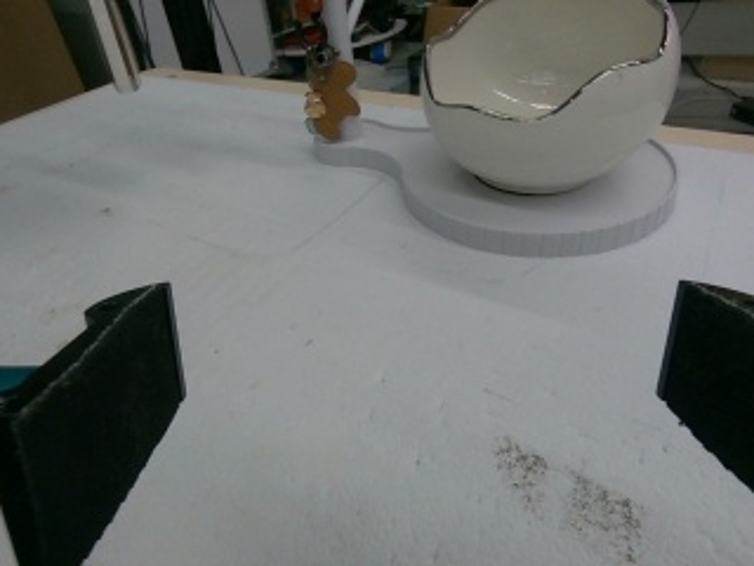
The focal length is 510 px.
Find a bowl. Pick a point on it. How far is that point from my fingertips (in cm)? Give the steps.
Where the fingertips would meet: pixel (405, 320), depth ≈ 11.2 cm
Bowl: pixel (550, 76), depth ≈ 32.9 cm
Ahead = object depth − fingertip depth = 32.9 − 11.2 = 21.7 cm
Right of the fingertips ≈ 11.1 cm
Down from the fingertips ≈ -14.2 cm
Distance = √(ahead² + right² + down²) = √(21.7² + 11.1² + (-14.2)²) = 28.2 cm
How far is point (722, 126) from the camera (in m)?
1.771
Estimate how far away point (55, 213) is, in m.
0.378
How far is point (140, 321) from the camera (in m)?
0.076
